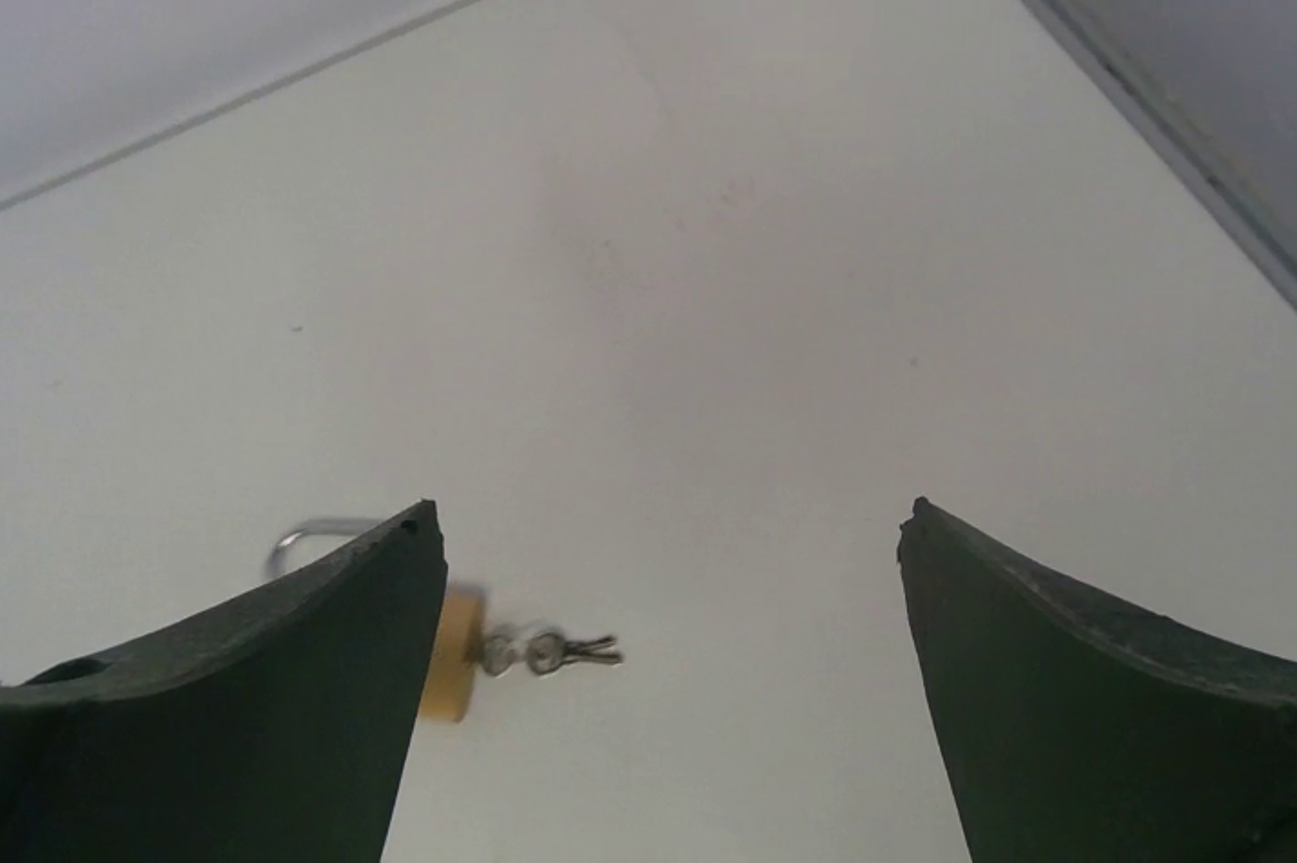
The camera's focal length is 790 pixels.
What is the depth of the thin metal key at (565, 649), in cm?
37.8
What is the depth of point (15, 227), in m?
0.56
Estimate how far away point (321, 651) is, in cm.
9.5
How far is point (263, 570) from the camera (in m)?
0.41
